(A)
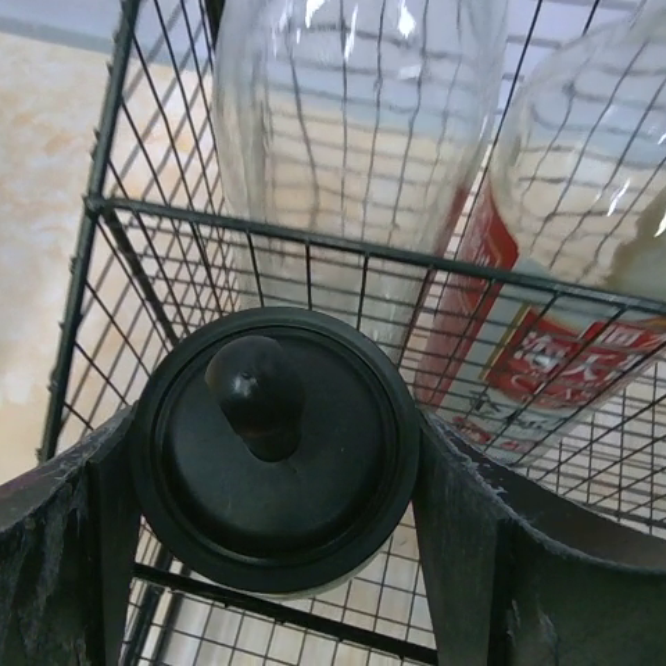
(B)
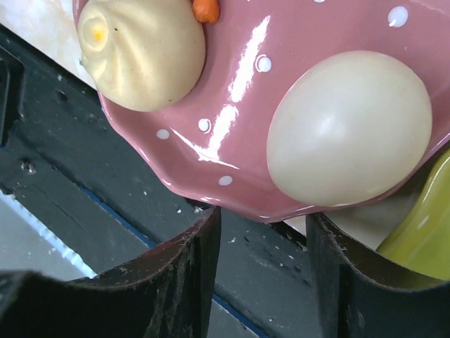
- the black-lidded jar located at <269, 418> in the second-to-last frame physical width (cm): 6.1
